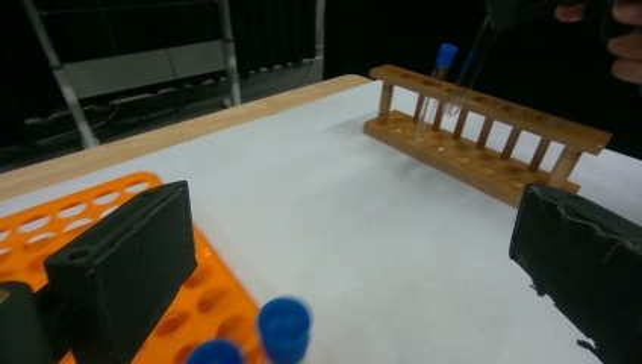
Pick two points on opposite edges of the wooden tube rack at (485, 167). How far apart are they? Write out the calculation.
Actual size: about 21.5 cm
Opposite edges: (379, 112), (571, 172)
Apparent size = sqrt((571 - 379)^2 + (172 - 112)^2) = 201 px
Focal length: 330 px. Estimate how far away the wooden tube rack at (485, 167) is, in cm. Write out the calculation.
Distance = focal length * actual size / apparent size = 330 * 21.5 / 201 = 35.3 cm
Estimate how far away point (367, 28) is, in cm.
129.7
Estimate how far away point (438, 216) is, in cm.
31.5
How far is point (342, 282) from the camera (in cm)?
25.1
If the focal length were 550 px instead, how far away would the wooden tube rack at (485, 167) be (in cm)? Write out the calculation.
Distance = focal length * actual size / apparent size = 550 * 21.5 / 201 = 58.8 cm
